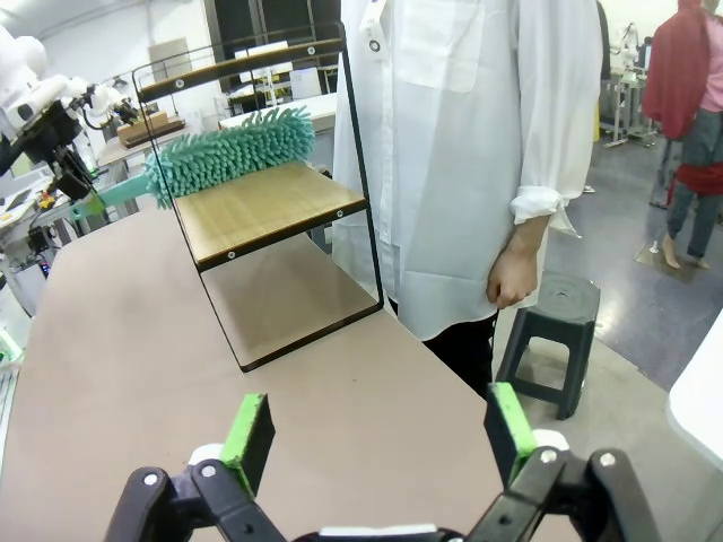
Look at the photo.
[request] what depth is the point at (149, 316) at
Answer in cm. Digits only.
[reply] 60.6
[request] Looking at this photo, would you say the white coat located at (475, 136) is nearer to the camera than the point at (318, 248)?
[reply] Yes.
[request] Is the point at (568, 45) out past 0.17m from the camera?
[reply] Yes.
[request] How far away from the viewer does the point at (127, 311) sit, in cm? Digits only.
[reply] 62.8
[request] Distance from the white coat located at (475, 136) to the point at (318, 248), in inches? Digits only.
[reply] 13.1
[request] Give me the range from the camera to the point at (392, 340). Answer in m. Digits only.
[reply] 0.499
